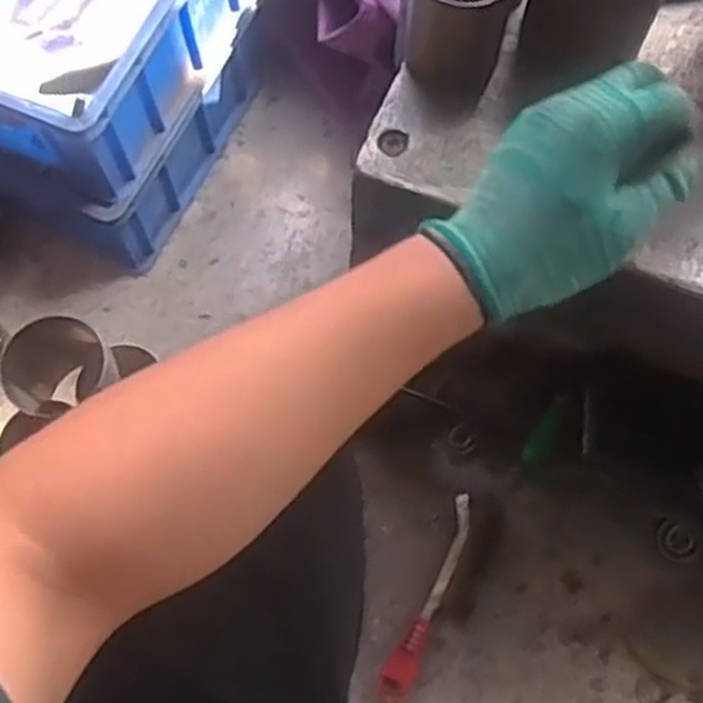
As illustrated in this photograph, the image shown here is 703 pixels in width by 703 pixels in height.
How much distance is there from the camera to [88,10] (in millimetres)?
966

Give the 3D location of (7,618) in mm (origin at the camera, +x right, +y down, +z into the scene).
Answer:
(-134, 104, 327)

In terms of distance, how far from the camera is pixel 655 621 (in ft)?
2.94

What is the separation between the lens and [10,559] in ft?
1.09

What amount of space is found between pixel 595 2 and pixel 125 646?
49.3cm

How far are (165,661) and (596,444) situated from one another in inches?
24.10

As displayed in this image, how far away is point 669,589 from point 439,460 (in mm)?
280

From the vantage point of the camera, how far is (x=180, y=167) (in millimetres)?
1018

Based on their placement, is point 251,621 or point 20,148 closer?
point 251,621

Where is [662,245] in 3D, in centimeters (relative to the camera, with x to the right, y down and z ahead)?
(20.7, -7.1, 55.3)

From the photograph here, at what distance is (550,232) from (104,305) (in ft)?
2.37

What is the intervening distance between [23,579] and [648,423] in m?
0.73

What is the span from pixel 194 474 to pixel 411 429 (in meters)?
0.59

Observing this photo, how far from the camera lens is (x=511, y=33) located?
609 millimetres

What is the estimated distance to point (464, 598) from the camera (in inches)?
34.90

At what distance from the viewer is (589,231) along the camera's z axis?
381 millimetres

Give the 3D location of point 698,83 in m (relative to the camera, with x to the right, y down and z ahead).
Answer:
(0.250, -0.194, 0.596)

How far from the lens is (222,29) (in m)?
0.96

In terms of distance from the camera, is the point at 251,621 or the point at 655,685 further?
the point at 655,685

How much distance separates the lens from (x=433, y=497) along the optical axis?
93.1cm
